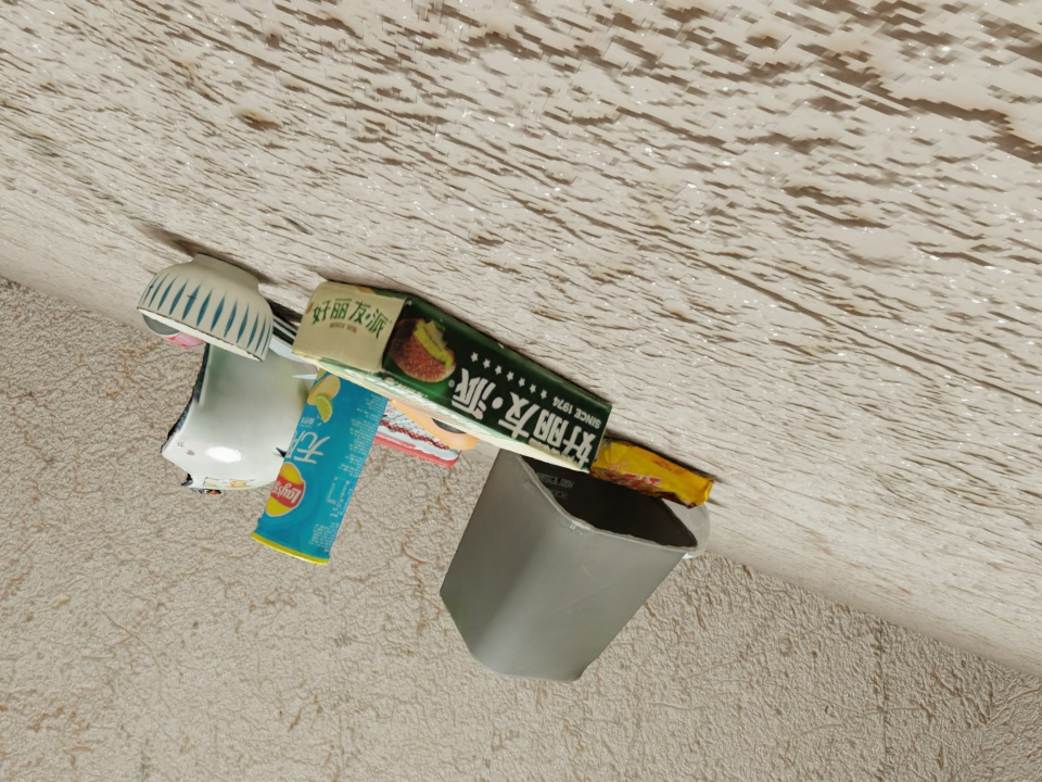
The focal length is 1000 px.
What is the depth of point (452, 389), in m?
0.731
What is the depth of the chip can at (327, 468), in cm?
87.4
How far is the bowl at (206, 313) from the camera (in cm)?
86.2
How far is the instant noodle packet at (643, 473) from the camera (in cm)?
104.6
